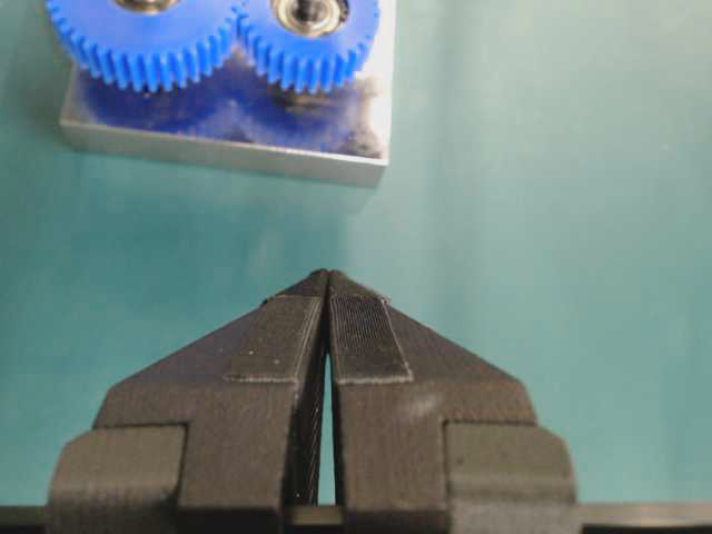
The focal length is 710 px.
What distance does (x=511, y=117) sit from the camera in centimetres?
31.8

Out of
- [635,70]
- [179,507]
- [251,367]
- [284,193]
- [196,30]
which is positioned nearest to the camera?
[179,507]

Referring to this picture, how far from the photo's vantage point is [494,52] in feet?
1.08

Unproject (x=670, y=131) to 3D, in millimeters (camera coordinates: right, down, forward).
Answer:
(152, -61, 327)

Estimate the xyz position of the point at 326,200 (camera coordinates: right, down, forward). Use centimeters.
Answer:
(-0.7, -2.5, 29.2)

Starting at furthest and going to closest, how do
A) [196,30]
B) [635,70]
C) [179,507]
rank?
[635,70], [196,30], [179,507]

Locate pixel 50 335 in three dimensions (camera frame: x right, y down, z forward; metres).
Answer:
(-0.107, 0.027, 0.258)

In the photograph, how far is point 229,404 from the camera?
82 mm

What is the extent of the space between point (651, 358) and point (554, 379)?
1.71 inches

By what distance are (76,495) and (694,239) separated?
0.30 metres

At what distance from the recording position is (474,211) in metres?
0.30

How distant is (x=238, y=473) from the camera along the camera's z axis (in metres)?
0.07

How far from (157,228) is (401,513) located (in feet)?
0.74

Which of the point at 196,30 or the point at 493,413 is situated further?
the point at 196,30

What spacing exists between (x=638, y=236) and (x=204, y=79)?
0.640 ft

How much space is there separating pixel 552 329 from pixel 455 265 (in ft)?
0.15

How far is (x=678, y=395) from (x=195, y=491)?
25.8 centimetres

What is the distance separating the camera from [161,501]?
7.3 centimetres

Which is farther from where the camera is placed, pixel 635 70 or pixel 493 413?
pixel 635 70

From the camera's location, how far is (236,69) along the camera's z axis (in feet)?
0.95

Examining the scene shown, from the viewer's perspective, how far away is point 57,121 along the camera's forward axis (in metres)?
0.29

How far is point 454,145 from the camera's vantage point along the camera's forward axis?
30.9cm

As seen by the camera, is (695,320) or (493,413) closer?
(493,413)
